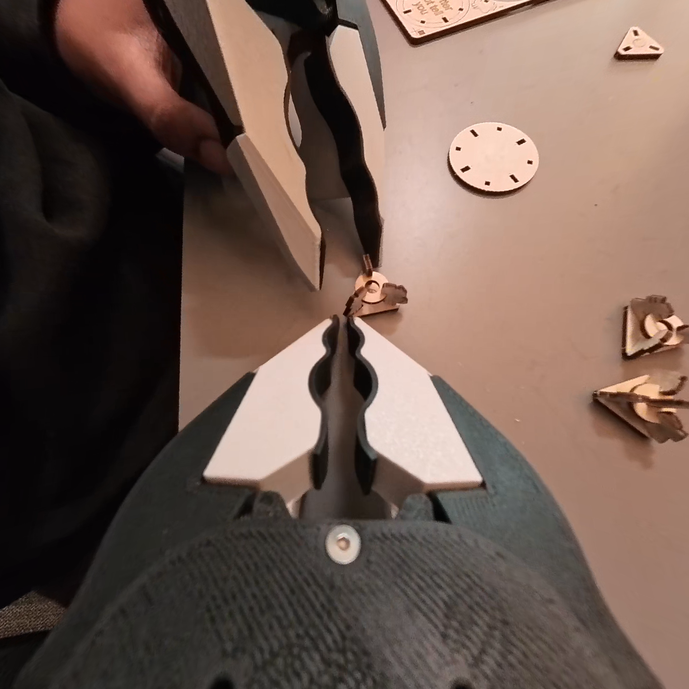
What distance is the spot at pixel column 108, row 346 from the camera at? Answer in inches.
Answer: 5.7 inches
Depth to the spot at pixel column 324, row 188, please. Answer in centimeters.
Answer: 16.3 centimeters
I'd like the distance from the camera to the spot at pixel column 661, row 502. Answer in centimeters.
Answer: 12.8 centimeters
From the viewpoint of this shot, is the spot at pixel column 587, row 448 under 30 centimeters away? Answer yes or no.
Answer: yes
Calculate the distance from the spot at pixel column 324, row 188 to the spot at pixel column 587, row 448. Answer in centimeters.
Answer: 18.7 centimeters
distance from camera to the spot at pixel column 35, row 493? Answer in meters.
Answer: 0.140 meters
